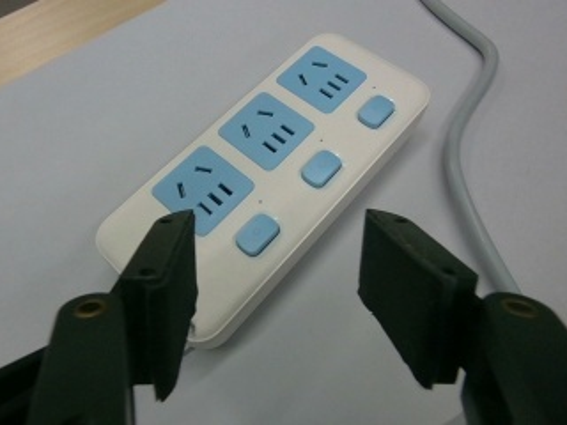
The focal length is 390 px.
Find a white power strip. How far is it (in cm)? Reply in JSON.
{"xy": [275, 169], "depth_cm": 17.4}
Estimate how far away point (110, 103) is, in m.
0.236
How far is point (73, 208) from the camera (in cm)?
20.5
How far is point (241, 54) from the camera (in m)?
0.249
